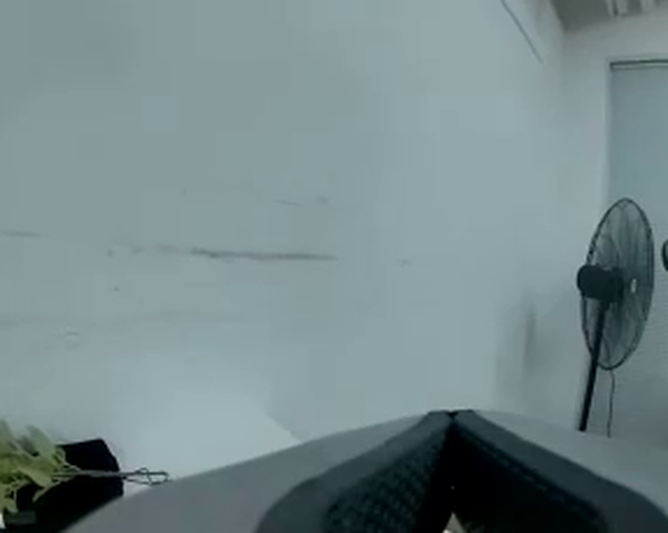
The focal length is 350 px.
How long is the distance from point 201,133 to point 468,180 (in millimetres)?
842

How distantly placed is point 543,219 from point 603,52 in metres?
1.244

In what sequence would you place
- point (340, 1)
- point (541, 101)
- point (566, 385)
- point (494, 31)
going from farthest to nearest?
point (566, 385) > point (541, 101) > point (494, 31) > point (340, 1)

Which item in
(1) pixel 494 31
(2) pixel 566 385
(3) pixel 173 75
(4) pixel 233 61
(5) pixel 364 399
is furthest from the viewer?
(2) pixel 566 385

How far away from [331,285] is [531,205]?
122.2 centimetres

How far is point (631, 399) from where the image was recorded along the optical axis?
141.2 centimetres

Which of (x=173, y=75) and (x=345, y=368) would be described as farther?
(x=345, y=368)

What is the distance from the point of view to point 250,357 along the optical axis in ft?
2.171

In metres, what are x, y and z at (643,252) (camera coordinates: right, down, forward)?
(1.427, -0.044, 1.222)

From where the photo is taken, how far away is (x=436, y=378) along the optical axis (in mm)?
1085

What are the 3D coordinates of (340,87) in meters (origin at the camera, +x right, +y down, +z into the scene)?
(0.000, -0.377, 0.701)

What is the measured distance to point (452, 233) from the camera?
104.7cm

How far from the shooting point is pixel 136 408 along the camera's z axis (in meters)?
0.536

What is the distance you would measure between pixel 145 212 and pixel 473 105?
1017 mm

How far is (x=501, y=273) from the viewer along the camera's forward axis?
132.2 centimetres

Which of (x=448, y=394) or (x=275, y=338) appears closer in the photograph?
(x=275, y=338)

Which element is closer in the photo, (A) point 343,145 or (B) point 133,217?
(B) point 133,217

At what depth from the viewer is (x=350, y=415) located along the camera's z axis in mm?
847

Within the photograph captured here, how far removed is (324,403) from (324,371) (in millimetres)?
79

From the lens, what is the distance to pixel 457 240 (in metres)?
1.068

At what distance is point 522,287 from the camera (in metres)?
1.509

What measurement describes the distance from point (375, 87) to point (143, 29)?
1.636 ft

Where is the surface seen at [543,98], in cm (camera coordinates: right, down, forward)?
(105.0, -89.1, 147.8)
